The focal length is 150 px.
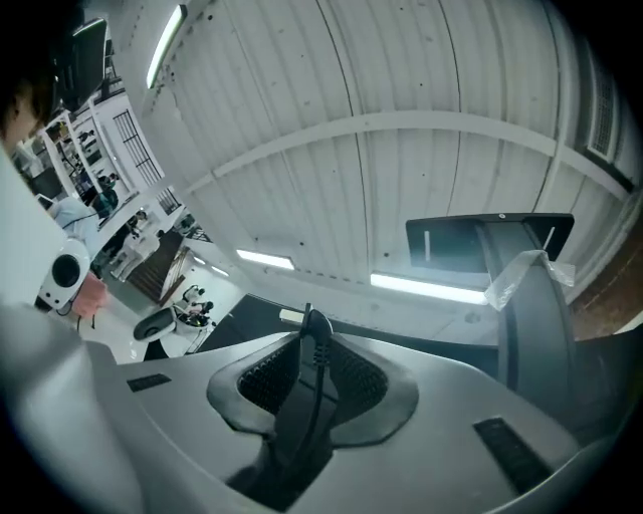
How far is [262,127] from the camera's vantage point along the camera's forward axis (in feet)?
3.78

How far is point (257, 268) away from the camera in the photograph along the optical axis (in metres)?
3.33

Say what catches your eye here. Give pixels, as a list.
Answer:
- thin black cable [319,372]

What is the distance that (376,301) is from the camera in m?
2.45

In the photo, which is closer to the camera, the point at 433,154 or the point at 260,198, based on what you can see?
the point at 433,154

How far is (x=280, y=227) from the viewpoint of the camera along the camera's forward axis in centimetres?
212.9

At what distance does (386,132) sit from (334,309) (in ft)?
11.80

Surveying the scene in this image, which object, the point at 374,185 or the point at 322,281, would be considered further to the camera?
the point at 322,281

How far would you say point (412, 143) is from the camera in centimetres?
81.3

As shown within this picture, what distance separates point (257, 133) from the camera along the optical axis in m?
1.21

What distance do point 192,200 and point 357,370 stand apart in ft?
12.50

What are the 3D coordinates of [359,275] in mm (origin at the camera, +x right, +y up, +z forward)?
(597, -273, 2163)

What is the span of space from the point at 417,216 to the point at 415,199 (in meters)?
0.17

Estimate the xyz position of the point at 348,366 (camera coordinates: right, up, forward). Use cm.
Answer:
(1.7, -6.4, 7.6)

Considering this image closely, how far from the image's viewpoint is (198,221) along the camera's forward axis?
2.74 metres

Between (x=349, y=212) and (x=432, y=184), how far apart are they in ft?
2.60

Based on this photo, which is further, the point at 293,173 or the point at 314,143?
the point at 293,173

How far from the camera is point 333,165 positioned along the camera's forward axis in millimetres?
1196
